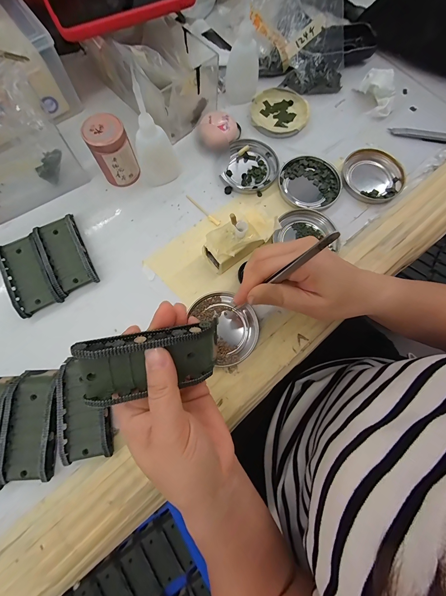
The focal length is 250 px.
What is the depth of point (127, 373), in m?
0.17
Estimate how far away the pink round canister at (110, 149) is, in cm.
30.0
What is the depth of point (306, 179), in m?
0.33
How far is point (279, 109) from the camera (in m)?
0.35
